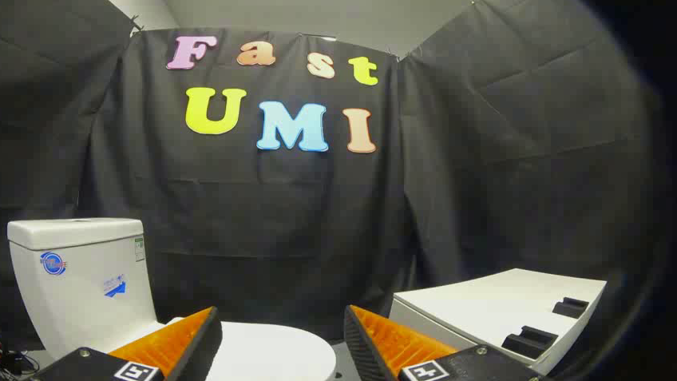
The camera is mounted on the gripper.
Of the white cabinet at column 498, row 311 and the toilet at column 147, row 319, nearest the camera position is the white cabinet.
